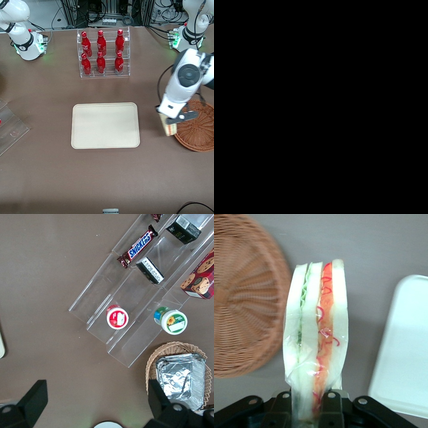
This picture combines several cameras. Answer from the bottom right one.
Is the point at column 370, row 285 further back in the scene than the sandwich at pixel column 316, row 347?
yes
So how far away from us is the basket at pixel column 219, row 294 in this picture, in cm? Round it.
36 cm
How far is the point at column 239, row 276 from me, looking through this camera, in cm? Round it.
35 cm
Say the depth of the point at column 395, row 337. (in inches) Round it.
14 in
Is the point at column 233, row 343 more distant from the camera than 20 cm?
yes
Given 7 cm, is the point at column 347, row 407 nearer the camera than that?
no
